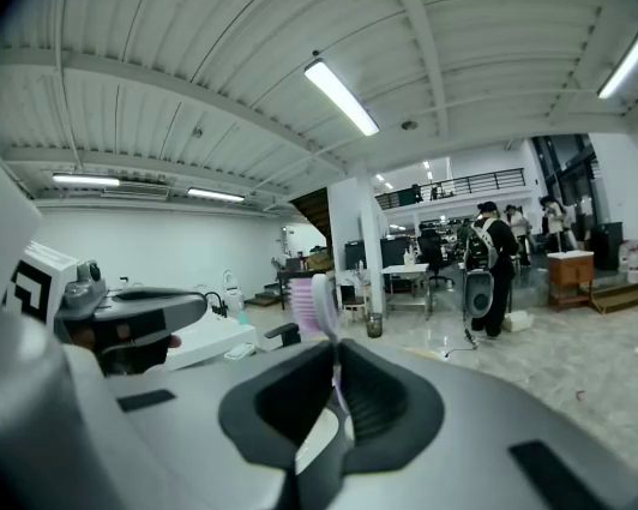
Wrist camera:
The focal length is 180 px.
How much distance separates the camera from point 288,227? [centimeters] 512.4 centimeters
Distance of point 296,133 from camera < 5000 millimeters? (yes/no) Yes
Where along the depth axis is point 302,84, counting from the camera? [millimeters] 1409 millimeters
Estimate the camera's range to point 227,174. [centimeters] 309.1 centimeters
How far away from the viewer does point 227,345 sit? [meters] 1.339 meters
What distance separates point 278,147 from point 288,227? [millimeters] 2739 millimeters
